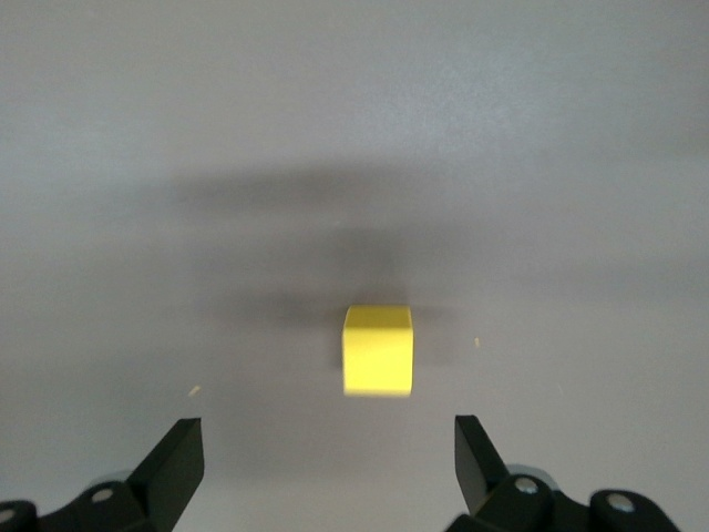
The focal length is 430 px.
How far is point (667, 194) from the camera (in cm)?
29.7
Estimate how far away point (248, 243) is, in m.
0.333
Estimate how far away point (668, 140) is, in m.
0.288
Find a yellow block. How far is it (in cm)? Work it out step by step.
Location: (377, 350)
Edge pixels: (377, 305), (377, 396)
Apparent span = 396 - 305 = 91 px
Real span ≈ 6.8 cm
Depth = focal length · real span / apparent span = 430 · 6.8 / 91 = 32.1 cm
